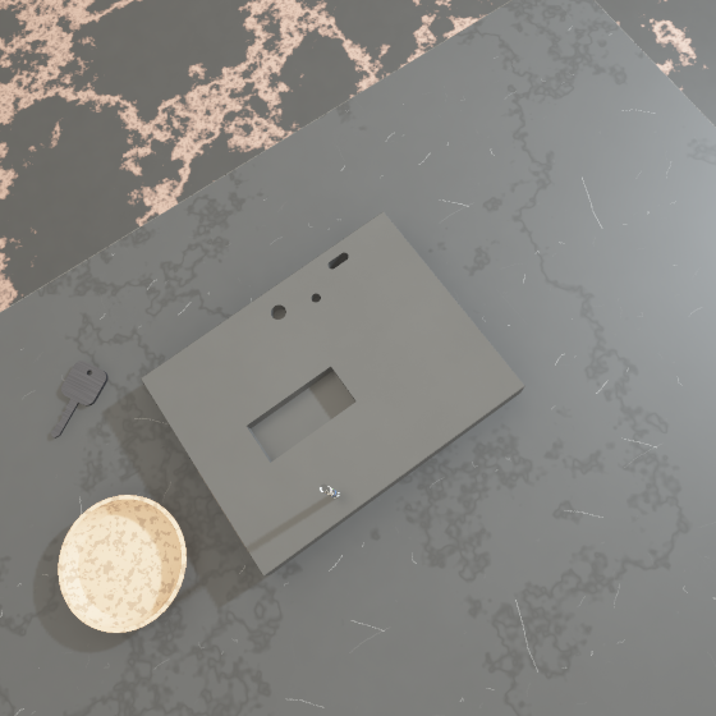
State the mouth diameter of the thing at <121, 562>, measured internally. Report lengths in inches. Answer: 3.0
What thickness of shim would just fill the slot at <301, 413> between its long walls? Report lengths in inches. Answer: 1.1
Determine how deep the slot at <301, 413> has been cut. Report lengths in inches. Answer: 0.5
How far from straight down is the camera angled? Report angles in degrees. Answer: 16
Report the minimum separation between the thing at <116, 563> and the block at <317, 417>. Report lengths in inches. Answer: 1.2
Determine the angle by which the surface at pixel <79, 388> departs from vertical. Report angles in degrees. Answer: 90
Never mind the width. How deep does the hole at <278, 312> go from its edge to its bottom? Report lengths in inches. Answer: 0.3
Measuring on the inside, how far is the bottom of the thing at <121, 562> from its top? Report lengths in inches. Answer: 0.4
